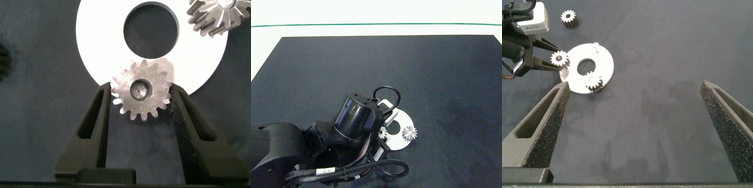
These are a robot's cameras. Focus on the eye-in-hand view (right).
**Question:** Estimate depth: the disc seen at <601, 65>. Give it in cm.
**Answer:** 41.7 centimeters

**Question:** Estimate depth: the spot at pixel <533, 12>. Give it in cm.
**Answer:** 25.4 centimeters

**Question:** Quick one: depth of the spot at pixel <640, 50>, in cm?
**Answer:** 43.4 centimeters

**Question:** How far is the spot at pixel <696, 158> from where the picture was taken, in cm?
**Answer:** 34.6 centimeters

**Question:** Which is closest to the camera between the spot at pixel <690, 91> and the spot at pixel <502, 172>?
**Answer:** the spot at pixel <502, 172>

**Question:** Depth of the spot at pixel <691, 89> from the viewer, in cm?
**Answer:** 39.4 centimeters

**Question:** The spot at pixel <737, 90>: more than 30 centimeters from the lens or not?
**Answer:** yep

